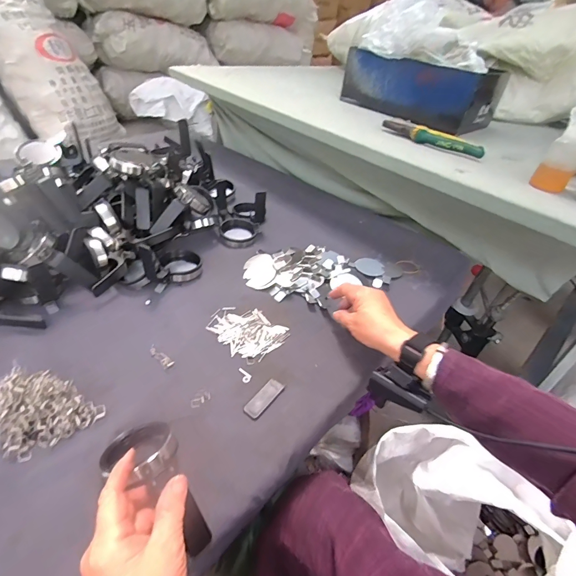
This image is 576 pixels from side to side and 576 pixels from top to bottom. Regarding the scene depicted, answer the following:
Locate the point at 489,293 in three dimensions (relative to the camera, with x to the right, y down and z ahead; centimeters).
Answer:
(58.4, 1.5, 102.8)

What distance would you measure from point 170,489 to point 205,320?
0.853 feet

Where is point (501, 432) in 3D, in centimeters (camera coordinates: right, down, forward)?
(21.0, 14.2, 34.9)

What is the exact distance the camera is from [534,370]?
108.2 centimetres

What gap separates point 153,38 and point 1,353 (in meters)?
2.53

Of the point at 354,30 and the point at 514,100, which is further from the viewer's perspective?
the point at 354,30

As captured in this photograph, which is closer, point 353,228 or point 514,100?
point 353,228

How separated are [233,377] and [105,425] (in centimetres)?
15.1

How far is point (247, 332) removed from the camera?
1.665 feet

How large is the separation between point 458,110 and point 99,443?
84.3cm

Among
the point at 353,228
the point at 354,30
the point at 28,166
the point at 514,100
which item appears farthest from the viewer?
the point at 354,30

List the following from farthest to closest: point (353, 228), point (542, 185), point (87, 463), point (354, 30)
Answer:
point (354, 30), point (353, 228), point (542, 185), point (87, 463)

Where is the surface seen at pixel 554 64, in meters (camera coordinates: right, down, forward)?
(0.630, -0.529, 0.838)

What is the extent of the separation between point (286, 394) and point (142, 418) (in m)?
0.17

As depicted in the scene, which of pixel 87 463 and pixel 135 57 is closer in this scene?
pixel 87 463

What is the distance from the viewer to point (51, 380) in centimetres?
38.6

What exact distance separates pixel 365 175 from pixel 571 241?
38.9 cm

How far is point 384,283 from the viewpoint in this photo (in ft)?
2.04

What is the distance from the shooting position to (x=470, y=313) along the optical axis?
3.233 feet

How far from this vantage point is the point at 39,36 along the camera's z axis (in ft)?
5.65

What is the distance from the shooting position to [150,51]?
7.571 ft

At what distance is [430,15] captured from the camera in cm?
72.0

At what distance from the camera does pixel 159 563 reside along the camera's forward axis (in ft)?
0.85
